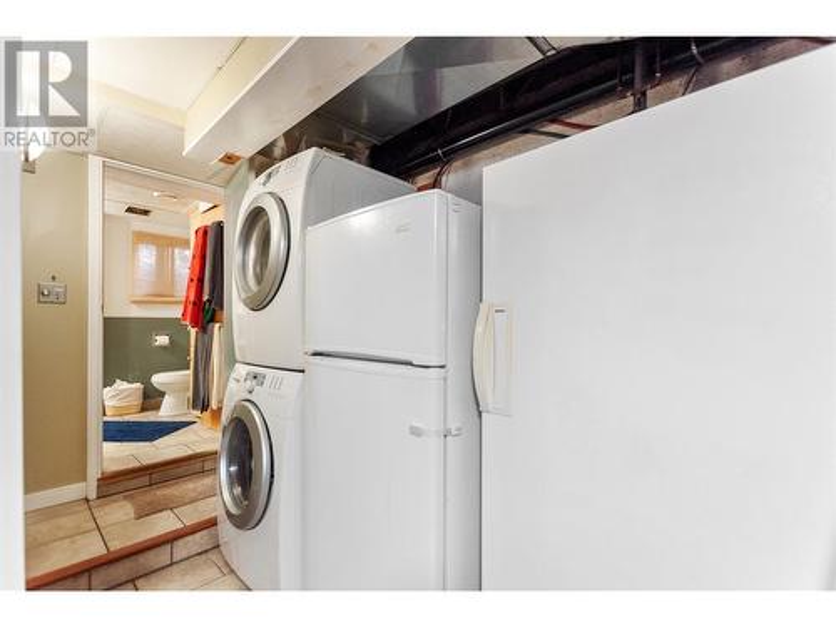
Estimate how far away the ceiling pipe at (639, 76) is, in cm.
119.3
